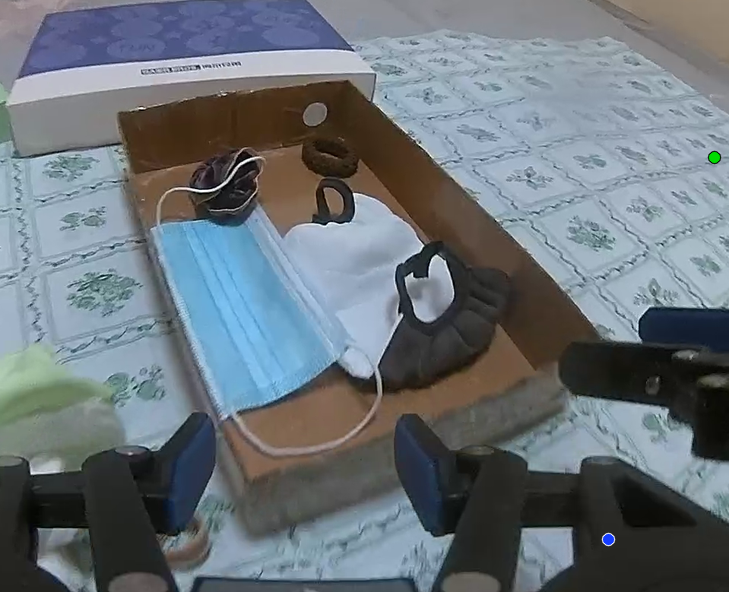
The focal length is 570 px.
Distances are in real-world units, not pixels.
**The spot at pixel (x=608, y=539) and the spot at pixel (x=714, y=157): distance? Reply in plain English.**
I get 839 mm.

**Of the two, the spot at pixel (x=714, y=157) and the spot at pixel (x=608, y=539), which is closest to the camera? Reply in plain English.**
Pretty sure it's the spot at pixel (x=608, y=539).

